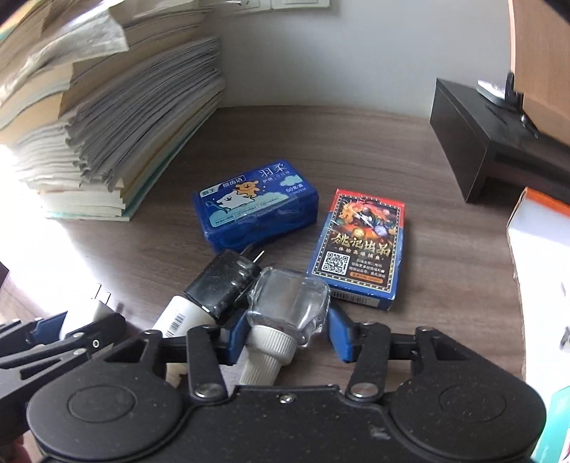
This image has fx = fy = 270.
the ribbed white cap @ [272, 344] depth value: 11.9cm.
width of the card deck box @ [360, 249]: 5.9cm.
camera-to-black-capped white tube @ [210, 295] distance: 15.9cm.
